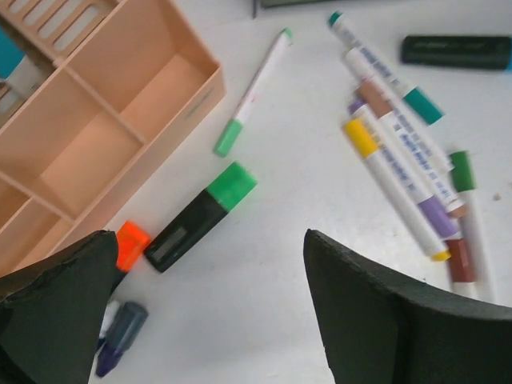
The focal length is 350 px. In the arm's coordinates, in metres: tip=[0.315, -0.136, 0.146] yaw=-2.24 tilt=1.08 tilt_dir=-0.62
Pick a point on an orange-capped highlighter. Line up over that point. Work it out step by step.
Orange-capped highlighter: pixel (134, 239)
Going straight down, the gripper lands at: (227, 250)
Gap right in the image ≈ -0.073 m
Gap up in the image ≈ 0.009 m
Image right, in the arm's axes = (cos(yaw), sin(yaw)) = (cos(-2.24), sin(-2.24)) = (-0.620, -0.784)
Image up, in the arm's axes = (-sin(yaw), cos(yaw)) = (0.784, -0.620)
Move = gap right * image right + gap up * image up = -0.073 * (-0.620, -0.784) + 0.009 * (0.784, -0.620) = (0.052, 0.052) m
Target = tip + move = (0.315, -0.136) + (0.052, 0.052) = (0.367, -0.084) m
Distance to move = sqrt(0.052^2 + 0.052^2) = 0.074 m
Already lined up (within 0.02 m)? 0.074 >= 0.02, so no
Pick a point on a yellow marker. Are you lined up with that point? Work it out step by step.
Yellow marker: pixel (414, 219)
Going straight down, the gripper lands at: (227, 250)
Gap right in the image ≈ 0.136 m
Gap up in the image ≈ 0.021 m
Image right, in the arm's axes = (cos(yaw), sin(yaw)) = (cos(-2.24), sin(-2.24)) = (-0.620, -0.784)
Image up, in the arm's axes = (-sin(yaw), cos(yaw)) = (0.784, -0.620)
Move = gap right * image right + gap up * image up = 0.136 * (-0.620, -0.784) + 0.021 * (0.784, -0.620) = (-0.068, -0.120) m
Target = tip + move = (0.315, -0.136) + (-0.068, -0.120) = (0.247, -0.256) m
Distance to move = sqrt((-0.068)^2 + (-0.120)^2) = 0.138 m
Lined up (within 0.02 m)? 0.138 >= 0.02, so no
